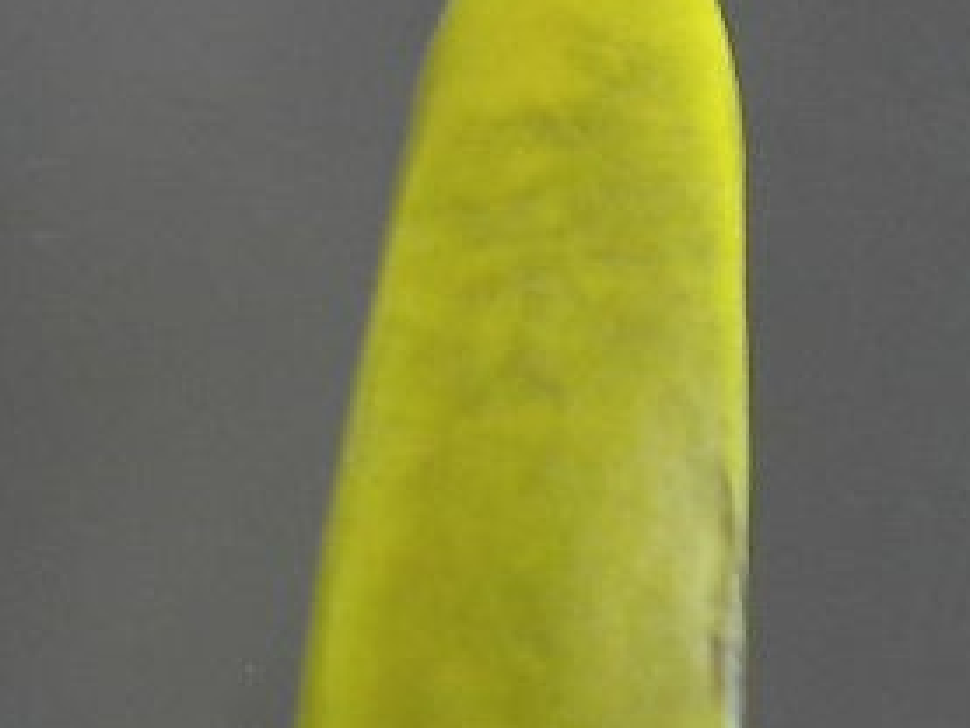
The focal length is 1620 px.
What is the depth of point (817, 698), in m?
0.423
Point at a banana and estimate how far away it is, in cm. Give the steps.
Location: (520, 694)
Opposite edges: (336, 494), (745, 515)
Size in pixels = √((745 − 336)² + (515 − 494)²) = 410 px
Real size ≈ 3.2 cm
Distance from the camera = focal length × real size / size in pixels = 1620 × 3.2 / 410 = 12.6 cm
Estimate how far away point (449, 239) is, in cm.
13.7
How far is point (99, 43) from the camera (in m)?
0.531
